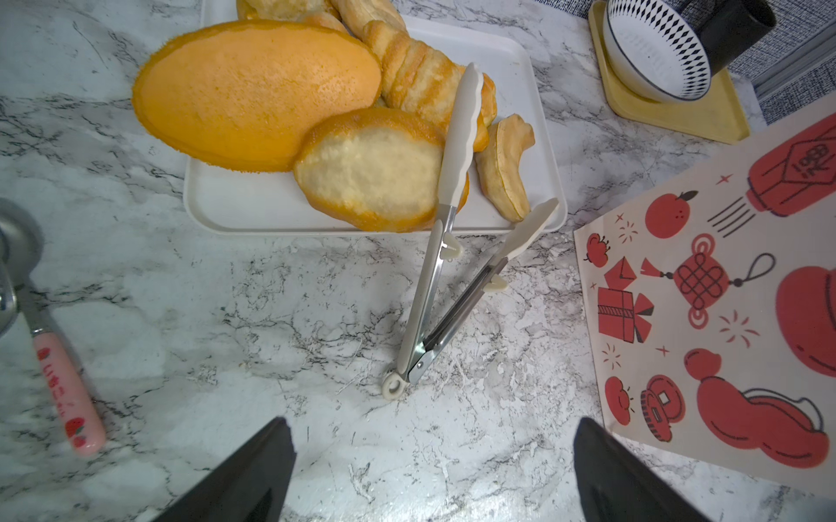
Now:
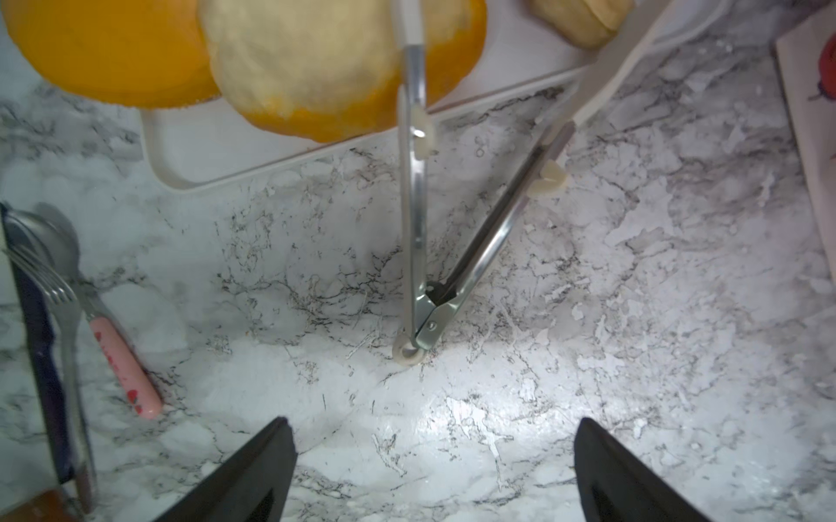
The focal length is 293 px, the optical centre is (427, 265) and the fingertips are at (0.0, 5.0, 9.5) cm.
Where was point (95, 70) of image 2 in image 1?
[191, 130]
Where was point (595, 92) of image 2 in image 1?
[519, 245]
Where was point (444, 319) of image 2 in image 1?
[427, 363]
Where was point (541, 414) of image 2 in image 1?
[477, 441]
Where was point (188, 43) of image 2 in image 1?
[283, 142]
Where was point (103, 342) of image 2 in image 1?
[49, 361]
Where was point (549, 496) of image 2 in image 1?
[479, 508]
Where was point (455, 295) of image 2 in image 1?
[434, 347]
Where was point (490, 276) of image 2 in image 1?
[451, 339]
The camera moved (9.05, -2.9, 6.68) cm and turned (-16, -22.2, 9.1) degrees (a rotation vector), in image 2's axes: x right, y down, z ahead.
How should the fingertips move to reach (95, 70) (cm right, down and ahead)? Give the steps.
Match in image 1: (191, 130)
Lens distortion: small
With the camera's turn undone = (191, 130) rotated by (16, 22.2, -9.1) degrees = (298, 90)
Shift in x = 298 - 95 = 203 px
Pixels from centre = 298 - 427 = -129 px
Depth = (focal length * move right - pixels from centre * move ahead) / shift = (293 * 9.05 - (-129) * 6.68) / 203 = (2651.65 - (-861.72)) / 203 = 3513.37 / 203 = 17.3 cm
Right of the camera ≈ -19.7 cm
Down from the camera ≈ -10.9 cm
From the fingertips = (right, down, depth) - fingertips = (-19.7, -10.9, 17.3) - (0.0, 5.0, 9.5) = (-19.7, -15.9, 7.8) cm
If I closed now, would that point be between the fingertips? no
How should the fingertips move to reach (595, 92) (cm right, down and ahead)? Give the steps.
Match in image 1: (519, 245)
Lens distortion: small
With the camera's turn undone = (519, 245) rotated by (16, 22.2, -9.1) degrees = (671, 111)
Shift in x = 671 - 595 = 76 px
Pixels from centre = 671 - 427 = 244 px
Depth = (focal length * move right - pixels from centre * move ahead) / shift = (293 * 9.05 - 244 * 6.68) / 76 = (2651.65 - 1629.92) / 76 = 1021.73 / 76 = 13.4 cm
Right of the camera ≈ 7.7 cm
Down from the camera ≈ -7.5 cm
From the fingertips = (right, down, depth) - fingertips = (7.7, -7.5, 13.4) - (0.0, 5.0, 9.5) = (7.7, -12.5, 3.9) cm
If I closed now, would that point be between the fingertips? no
